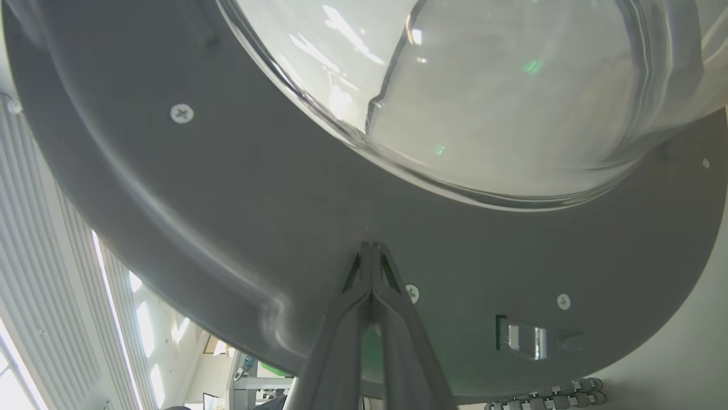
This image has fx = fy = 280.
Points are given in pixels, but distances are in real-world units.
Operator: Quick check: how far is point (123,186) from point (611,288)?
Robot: 198 millimetres
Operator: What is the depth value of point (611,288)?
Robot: 126 millimetres
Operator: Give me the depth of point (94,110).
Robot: 84 millimetres
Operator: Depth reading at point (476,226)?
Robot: 116 millimetres
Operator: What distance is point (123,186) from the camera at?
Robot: 85 millimetres
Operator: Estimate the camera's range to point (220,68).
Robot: 100 millimetres
